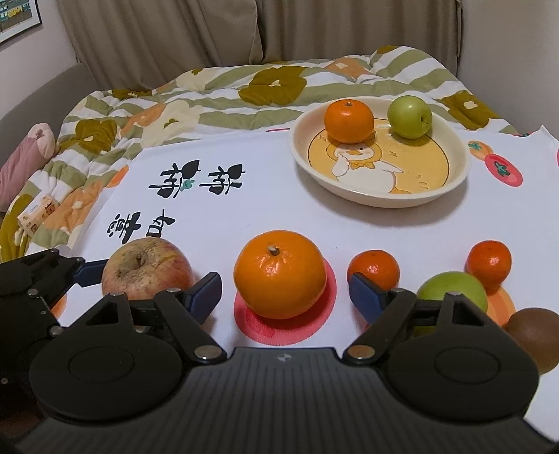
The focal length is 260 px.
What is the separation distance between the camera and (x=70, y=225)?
57.1cm

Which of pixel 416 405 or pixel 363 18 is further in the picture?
pixel 363 18

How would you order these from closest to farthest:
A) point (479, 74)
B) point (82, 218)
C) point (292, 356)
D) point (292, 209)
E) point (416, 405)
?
point (416, 405)
point (292, 356)
point (292, 209)
point (82, 218)
point (479, 74)

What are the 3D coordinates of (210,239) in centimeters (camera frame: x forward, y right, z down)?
(23.3, -6.6, 2.2)

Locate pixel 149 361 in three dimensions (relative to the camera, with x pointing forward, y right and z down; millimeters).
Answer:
(48, -31, 35)

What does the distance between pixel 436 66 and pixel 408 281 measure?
100.8 cm

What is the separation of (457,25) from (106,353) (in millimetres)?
1548

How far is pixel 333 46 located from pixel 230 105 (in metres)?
0.69

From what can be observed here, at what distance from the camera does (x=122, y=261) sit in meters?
0.15

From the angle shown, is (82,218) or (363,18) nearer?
(82,218)

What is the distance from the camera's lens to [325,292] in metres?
0.18

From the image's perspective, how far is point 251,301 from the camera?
15.8cm

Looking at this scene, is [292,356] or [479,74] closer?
[292,356]

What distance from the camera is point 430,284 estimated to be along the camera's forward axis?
13.5 cm

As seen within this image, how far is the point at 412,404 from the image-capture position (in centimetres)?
3.7

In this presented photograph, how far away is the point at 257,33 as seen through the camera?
94.1cm

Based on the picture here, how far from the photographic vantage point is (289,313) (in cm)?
15.6

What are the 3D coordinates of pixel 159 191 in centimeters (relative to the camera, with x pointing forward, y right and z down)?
(29.6, -15.3, -3.0)

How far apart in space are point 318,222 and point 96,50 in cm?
170.7

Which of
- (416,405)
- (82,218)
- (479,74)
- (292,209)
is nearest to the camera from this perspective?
(416,405)

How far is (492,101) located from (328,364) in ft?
4.29

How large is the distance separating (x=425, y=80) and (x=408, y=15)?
505 mm

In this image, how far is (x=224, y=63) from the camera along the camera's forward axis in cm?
111.2
